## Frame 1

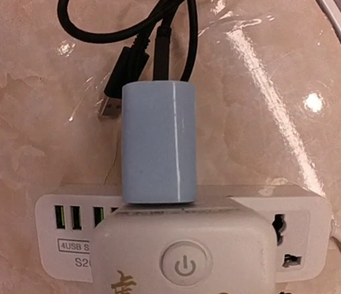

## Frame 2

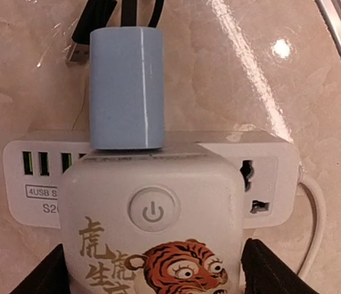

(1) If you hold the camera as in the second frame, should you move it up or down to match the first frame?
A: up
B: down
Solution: A
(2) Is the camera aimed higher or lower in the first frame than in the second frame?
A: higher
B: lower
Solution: A
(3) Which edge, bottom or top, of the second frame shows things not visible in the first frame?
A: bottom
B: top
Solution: A
